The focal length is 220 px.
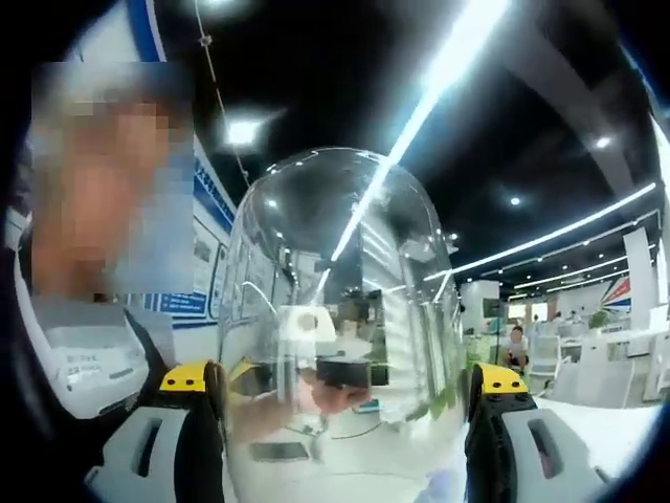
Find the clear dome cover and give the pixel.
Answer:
(340, 325)

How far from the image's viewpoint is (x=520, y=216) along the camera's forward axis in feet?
8.426

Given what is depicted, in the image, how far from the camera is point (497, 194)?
93.07 inches

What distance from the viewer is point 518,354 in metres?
2.580

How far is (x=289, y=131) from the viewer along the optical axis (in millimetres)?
2040

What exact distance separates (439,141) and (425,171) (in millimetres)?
494

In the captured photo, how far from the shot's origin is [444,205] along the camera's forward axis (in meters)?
2.908

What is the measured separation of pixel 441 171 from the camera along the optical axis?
7.618 ft

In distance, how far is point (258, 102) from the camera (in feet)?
5.388

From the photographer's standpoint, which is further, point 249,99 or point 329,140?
point 329,140

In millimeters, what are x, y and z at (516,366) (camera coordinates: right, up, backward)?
(2871, -1797, -2528)

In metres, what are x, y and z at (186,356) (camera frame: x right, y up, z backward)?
(-1.769, -1.104, -1.841)

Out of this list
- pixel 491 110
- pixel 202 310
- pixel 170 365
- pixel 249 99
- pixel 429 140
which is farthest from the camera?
pixel 202 310

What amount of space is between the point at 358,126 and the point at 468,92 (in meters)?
1.132

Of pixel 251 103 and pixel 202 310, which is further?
pixel 202 310

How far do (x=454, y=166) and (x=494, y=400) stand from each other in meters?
2.698

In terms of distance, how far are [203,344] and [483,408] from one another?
3.139 m

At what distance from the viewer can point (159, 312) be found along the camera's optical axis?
116.8cm
